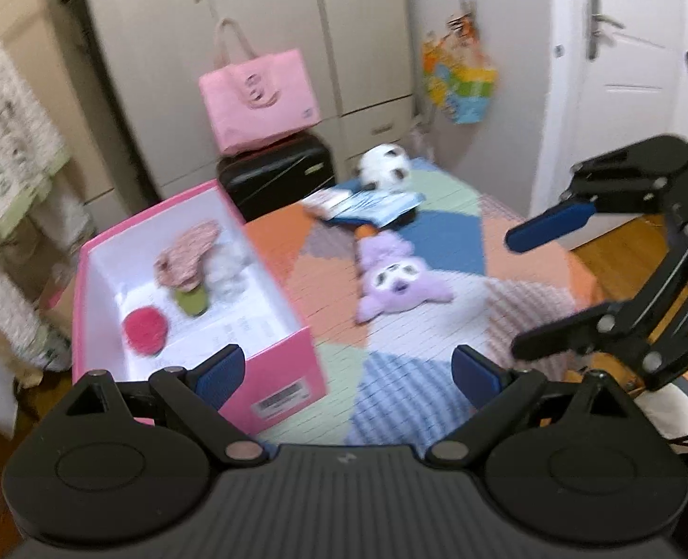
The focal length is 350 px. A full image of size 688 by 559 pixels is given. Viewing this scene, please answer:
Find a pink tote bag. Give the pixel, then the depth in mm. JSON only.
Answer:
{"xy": [260, 98], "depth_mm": 903}

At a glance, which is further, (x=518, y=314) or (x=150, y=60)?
(x=150, y=60)

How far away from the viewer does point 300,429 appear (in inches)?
11.62

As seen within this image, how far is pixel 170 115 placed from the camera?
0.892 m

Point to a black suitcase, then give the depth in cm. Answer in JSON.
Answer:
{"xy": [274, 174], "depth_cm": 96.6}

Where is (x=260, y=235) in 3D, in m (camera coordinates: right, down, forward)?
(-0.122, -0.064, 0.504)

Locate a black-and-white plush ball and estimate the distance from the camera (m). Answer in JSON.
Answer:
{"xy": [384, 164], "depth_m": 0.469}

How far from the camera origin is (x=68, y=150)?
779 mm

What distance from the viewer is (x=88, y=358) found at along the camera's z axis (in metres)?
0.262

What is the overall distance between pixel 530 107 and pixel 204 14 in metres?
0.971

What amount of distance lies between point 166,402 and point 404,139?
4.801ft

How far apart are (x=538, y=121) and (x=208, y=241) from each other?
35.30 inches

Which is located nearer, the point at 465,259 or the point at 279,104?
the point at 465,259

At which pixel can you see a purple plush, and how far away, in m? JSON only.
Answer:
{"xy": [396, 282], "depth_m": 0.361}

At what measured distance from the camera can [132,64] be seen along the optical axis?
2.401ft

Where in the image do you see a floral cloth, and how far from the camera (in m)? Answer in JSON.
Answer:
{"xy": [188, 255], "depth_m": 0.359}

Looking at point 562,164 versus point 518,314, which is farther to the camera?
point 562,164

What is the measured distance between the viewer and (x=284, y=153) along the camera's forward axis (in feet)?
3.208

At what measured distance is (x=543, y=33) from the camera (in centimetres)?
61.3

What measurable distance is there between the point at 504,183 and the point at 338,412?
101.7 centimetres

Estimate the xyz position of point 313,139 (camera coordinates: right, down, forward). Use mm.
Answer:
(-93, -427, 1016)

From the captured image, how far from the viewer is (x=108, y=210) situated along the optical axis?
3.475 ft

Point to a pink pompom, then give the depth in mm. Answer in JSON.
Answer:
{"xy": [144, 329], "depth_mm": 354}
